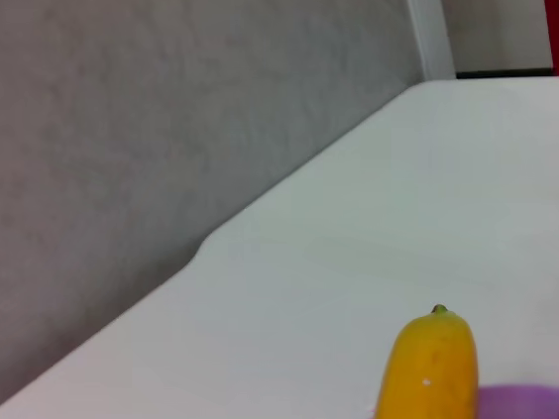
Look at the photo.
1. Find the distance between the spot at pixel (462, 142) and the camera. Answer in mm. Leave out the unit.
766
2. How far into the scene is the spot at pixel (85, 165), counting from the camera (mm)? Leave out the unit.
665
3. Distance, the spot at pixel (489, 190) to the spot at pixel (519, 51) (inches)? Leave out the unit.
48.8
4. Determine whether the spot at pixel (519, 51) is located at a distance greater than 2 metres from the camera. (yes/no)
no
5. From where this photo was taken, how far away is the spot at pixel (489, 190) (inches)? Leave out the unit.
25.2
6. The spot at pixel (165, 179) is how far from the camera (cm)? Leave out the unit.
73.6
